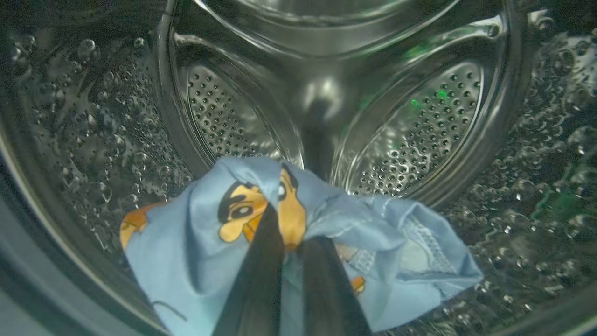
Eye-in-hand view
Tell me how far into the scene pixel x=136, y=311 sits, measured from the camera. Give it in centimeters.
17.2 cm.

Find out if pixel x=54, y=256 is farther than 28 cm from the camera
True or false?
False.

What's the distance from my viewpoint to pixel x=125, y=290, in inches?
6.9 in.

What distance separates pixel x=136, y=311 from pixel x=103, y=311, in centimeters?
2.2 cm.

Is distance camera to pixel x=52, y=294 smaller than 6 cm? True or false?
False.

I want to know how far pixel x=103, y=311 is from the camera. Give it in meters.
0.156 m.

